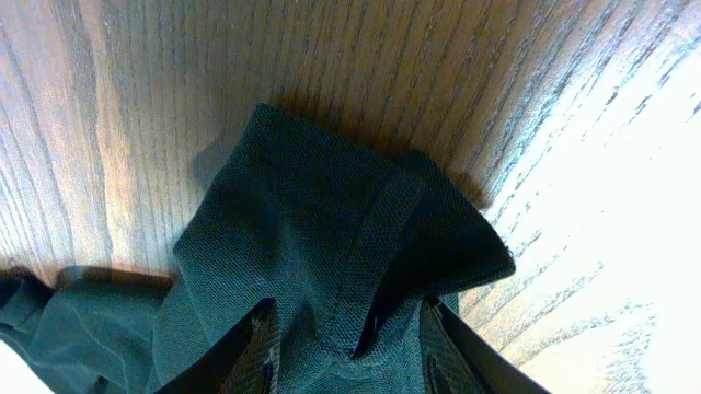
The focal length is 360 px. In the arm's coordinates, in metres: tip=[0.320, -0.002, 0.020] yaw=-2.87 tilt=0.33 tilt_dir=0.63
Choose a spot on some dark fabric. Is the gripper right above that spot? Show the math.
Dark fabric: at (334, 230)
Where the gripper would land: (346, 325)
Gap right in the picture ~ -0.007 m
Gap up in the picture ~ 0.023 m
Picture right, in the arm's axes = (cos(yaw), sin(yaw)) = (cos(-2.87), sin(-2.87)) = (-0.963, -0.268)
Picture up, in the arm's axes = (-sin(yaw), cos(yaw)) = (0.268, -0.963)
Move = gap right * picture right + gap up * picture up = -0.007 * (-0.963, -0.268) + 0.023 * (0.268, -0.963) = (0.013, -0.020) m
Goal = tip + move = (0.320, -0.002) + (0.013, -0.020) = (0.333, -0.022) m
Length of the move = sqrt(0.013**2 + (-0.020)**2) = 0.024 m
Lined up (within 0.02 m)? 0.024 >= 0.02, so no
